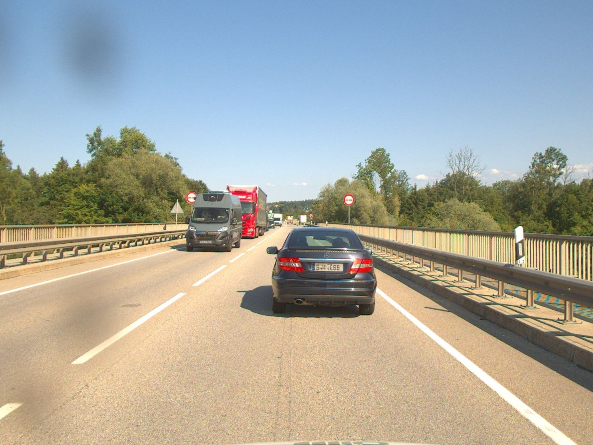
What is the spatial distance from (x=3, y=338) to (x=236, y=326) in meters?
3.02

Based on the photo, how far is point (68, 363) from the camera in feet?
20.7

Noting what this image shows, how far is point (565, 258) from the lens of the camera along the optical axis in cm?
1063

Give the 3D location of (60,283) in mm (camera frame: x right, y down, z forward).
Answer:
(-5379, 1338, 13798)

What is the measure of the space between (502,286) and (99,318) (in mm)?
6867

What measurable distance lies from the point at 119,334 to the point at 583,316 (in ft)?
20.9

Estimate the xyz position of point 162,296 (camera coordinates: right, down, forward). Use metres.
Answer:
(-2.62, 1.39, 11.81)

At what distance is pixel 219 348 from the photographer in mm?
7124

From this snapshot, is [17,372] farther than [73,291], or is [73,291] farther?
[73,291]

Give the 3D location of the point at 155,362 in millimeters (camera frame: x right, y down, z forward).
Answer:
(-1510, 1424, 6435)

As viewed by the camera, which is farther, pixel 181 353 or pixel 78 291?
pixel 78 291

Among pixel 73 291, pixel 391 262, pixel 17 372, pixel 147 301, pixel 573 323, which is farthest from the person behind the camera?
pixel 391 262

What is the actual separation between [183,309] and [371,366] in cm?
481

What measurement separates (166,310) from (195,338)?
242cm

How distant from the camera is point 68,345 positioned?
7301 millimetres

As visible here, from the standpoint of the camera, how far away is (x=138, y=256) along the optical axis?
23664mm

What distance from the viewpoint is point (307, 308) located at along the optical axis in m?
8.83

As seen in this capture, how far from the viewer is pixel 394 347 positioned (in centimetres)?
732

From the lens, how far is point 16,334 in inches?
313

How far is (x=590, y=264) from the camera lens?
9694 mm

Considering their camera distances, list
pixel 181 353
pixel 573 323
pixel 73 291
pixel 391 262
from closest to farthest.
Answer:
pixel 181 353 → pixel 573 323 → pixel 73 291 → pixel 391 262

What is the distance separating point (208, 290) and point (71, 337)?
207 inches

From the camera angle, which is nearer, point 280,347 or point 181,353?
point 181,353
